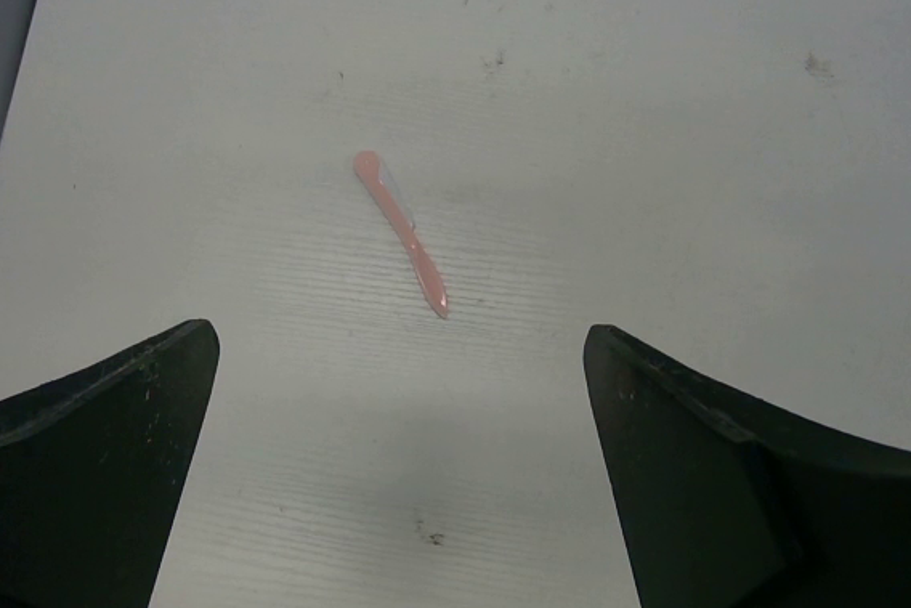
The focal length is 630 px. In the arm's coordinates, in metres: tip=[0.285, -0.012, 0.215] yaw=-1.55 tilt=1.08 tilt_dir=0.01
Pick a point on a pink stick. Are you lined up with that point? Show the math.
Pink stick: at (401, 235)
Spot straight below the gripper: (405, 363)
Error right in the picture ≈ -0.004 m
Error up in the picture ≈ 0.072 m
Picture right, in the arm's axes = (cos(yaw), sin(yaw)) = (cos(-1.55), sin(-1.55)) = (0.021, -1.000)
Picture up, in the arm's axes = (-sin(yaw), cos(yaw)) = (1.000, 0.021)
Move = error right * picture right + error up * picture up = -0.004 * (0.021, -1.000) + 0.072 * (1.000, 0.021) = (0.072, 0.006) m
New position = tip + move = (0.285, -0.012) + (0.072, 0.006) = (0.357, -0.006) m
Distance to move = sqrt(0.072^2 + 0.006^2) = 0.072 m
Lined up (within 0.02 m)? 0.072 >= 0.02, so no
